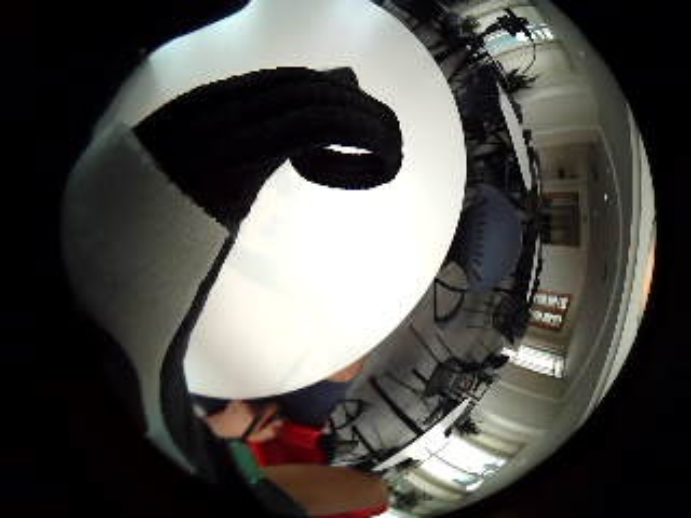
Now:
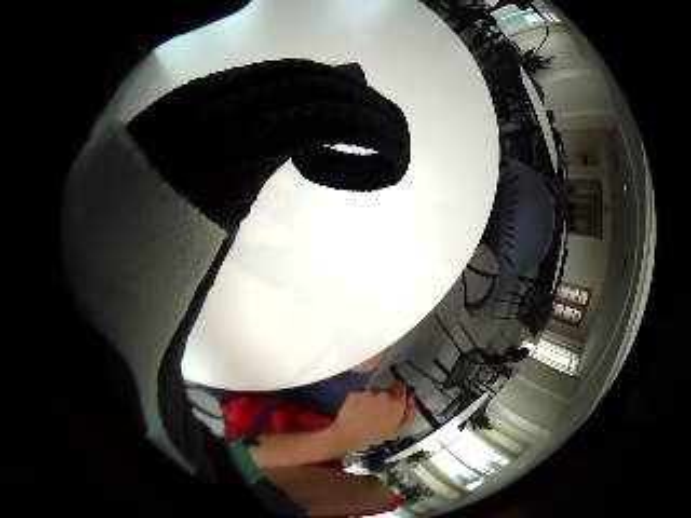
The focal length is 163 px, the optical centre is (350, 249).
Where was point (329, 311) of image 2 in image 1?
[306, 334]
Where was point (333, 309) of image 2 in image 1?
[309, 332]
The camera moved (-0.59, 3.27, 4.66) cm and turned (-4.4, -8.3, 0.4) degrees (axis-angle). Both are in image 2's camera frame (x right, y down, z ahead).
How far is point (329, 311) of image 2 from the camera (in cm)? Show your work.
Match in image 1: (306, 334)
Lens distortion: too large to triangulate
Depth ≈ 18.1 cm
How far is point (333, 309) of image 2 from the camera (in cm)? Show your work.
Match in image 1: (309, 332)
Lens distortion: too large to triangulate
Depth ≈ 18.2 cm
